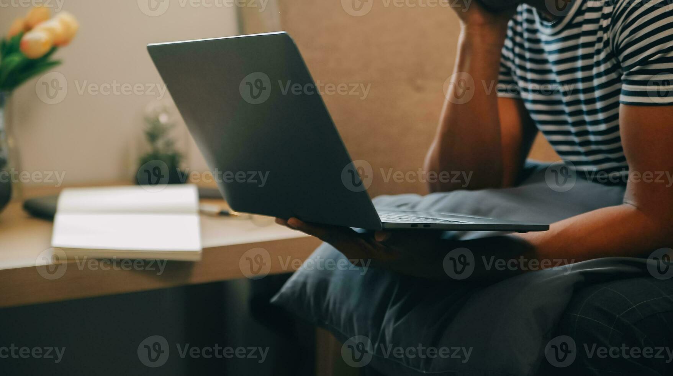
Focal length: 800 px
> Determine the distance from pixel <581, 290> to the open book @ <129, 222>. [millimeters] Roughly is fine.
~545 mm
> Estimate the real-world distance between pixel <203, 311> and the gray laptop @ <279, 135>. [millimeters] Roughly is fine.
~667 mm
> ok so the gray laptop and the open book, which one is further away from the camera in this shot
the open book
> How long would a straight line from pixel <81, 115> to pixel <613, 277> be? [millimeters] Roughly is fine.
~904 mm
> How far is pixel <581, 290> from me, looking through this camera? [millimeters] Roughly is fine.
~709 mm
